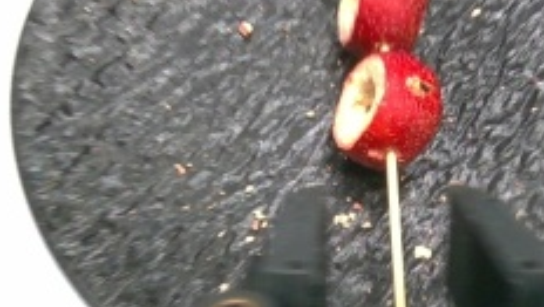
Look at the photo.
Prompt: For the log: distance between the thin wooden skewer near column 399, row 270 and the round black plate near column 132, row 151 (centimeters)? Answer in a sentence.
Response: I'd say 8.0 centimeters.

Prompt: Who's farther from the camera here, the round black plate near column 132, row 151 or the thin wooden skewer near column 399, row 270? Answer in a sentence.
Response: The round black plate is further.

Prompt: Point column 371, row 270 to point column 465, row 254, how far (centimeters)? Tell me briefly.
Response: Looks like 4.7 centimeters.

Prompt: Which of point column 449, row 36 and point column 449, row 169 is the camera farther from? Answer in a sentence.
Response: Point column 449, row 36 is further away.

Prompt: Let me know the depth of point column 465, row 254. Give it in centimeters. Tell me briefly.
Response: Looks like 8.6 centimeters.

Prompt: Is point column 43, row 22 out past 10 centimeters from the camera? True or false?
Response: True

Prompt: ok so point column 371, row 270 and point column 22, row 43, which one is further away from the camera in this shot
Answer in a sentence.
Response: I'd go with point column 22, row 43.

